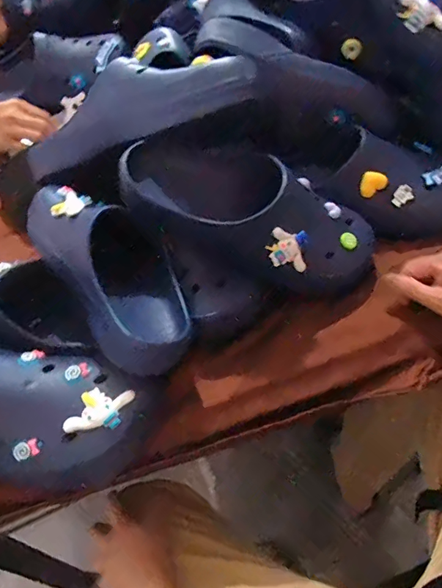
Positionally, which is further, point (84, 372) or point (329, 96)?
point (329, 96)

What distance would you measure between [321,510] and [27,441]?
0.763 meters

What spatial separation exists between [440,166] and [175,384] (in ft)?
1.314

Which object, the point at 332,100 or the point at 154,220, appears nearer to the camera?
the point at 154,220

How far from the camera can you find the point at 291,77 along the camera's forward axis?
0.519 metres

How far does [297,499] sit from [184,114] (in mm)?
854

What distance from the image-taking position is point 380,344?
18.44 inches

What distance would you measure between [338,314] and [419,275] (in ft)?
0.308

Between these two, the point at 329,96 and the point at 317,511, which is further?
the point at 317,511

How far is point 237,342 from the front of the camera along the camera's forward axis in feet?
1.564

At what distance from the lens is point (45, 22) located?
2.616 feet

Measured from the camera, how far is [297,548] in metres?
0.940

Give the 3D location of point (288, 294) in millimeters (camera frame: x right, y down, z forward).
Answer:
(74, 0, 469)

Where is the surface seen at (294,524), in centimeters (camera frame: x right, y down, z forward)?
(16.0, 49.6, 95.7)

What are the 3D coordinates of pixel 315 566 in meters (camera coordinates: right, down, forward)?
(0.195, 0.560, 0.913)

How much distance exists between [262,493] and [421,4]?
3.080ft

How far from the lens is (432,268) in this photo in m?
0.444

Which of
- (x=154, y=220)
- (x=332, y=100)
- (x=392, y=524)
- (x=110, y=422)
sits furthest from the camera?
(x=392, y=524)

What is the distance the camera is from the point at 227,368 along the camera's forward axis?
47.5 cm

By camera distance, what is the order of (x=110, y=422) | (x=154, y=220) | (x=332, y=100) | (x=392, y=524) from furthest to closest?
1. (x=392, y=524)
2. (x=332, y=100)
3. (x=154, y=220)
4. (x=110, y=422)

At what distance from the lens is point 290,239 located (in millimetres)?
425

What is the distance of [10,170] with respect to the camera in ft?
2.258

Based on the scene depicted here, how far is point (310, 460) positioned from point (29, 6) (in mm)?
1066
